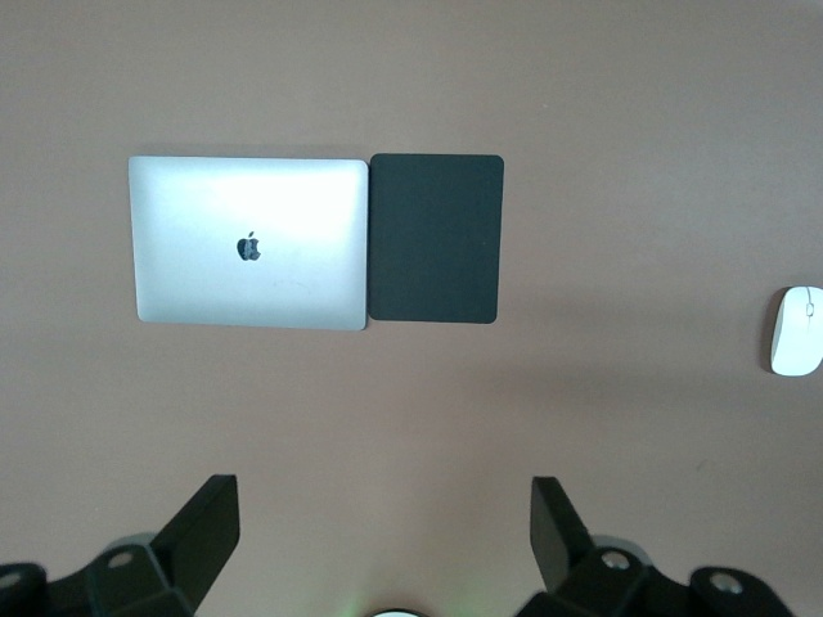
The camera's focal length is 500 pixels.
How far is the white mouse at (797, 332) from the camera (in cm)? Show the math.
Actual size ≈ 11.1 cm
Opposite edges: (797, 287), (797, 375)
Size in pixels = 375 − 287 = 88 px
Distance from the camera = focal length × actual size / size in pixels = 500 × 11.1 / 88 = 63.1 cm
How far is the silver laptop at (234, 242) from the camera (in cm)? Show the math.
Actual size ≈ 30.2 cm
Opposite edges: (134, 240), (365, 245)
Size in pixels = √((365 − 134)² + (245 − 240)²) = 231 px
Distance from the camera = focal length × actual size / size in pixels = 500 × 30.2 / 231 = 65.4 cm
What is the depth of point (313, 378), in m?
0.665
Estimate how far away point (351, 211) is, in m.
0.615
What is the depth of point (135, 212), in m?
0.632
